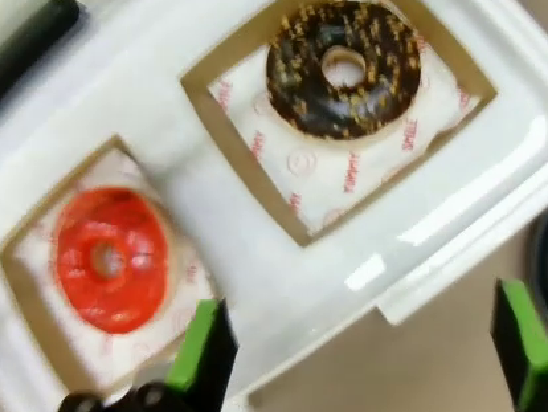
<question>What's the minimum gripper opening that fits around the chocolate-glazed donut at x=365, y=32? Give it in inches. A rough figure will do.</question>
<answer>4</answer>
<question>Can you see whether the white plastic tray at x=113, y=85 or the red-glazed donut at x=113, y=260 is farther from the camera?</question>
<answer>white plastic tray</answer>
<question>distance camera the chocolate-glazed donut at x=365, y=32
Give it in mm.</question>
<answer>272</answer>
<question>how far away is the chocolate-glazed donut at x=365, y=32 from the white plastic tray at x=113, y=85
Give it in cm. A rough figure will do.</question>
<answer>19</answer>
